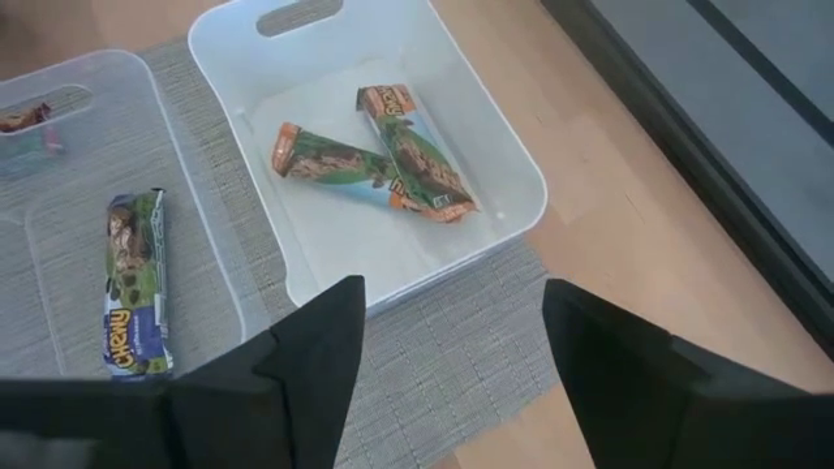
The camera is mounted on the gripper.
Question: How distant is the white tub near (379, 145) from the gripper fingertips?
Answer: around 21.7 cm

